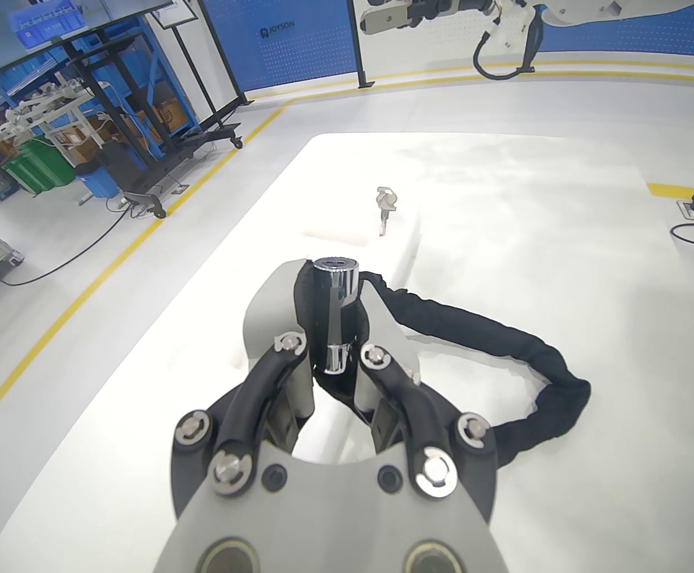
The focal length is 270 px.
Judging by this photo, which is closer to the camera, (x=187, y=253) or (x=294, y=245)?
(x=294, y=245)

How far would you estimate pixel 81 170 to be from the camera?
2.05 metres

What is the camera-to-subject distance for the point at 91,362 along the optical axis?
1.10 metres

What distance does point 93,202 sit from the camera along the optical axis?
7.189ft

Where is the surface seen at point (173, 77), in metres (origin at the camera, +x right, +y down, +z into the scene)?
(-1.574, -1.913, 2.275)

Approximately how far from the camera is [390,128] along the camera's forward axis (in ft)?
6.24

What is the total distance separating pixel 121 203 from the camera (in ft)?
6.52

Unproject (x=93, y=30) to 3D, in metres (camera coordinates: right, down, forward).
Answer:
(-1.501, -1.526, 1.342)

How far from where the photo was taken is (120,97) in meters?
1.91

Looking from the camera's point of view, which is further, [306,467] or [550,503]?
[550,503]

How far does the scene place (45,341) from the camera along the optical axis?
1230 mm

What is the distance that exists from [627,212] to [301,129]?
235.9 centimetres

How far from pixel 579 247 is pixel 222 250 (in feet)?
1.65

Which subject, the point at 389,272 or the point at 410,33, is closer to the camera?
the point at 389,272

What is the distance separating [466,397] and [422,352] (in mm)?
56

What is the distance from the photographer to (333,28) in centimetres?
227.7

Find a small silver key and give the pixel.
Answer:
(386, 206)

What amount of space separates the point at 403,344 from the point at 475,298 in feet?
0.79
